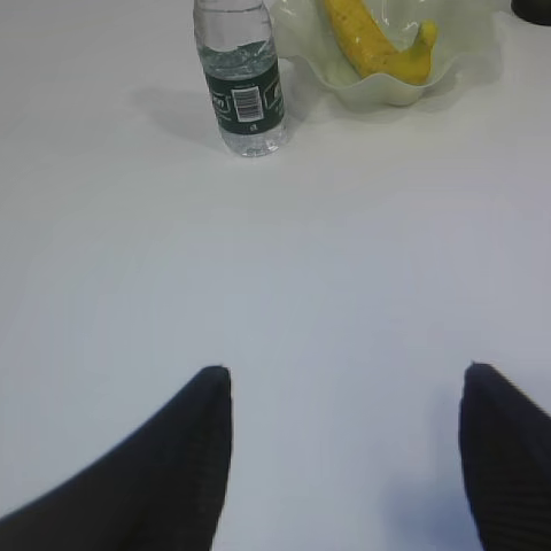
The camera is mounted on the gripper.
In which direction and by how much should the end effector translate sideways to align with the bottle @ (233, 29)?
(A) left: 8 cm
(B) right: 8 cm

A

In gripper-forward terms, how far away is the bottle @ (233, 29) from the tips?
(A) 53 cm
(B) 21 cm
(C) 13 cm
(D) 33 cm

D

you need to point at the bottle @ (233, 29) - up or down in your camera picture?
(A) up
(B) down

A

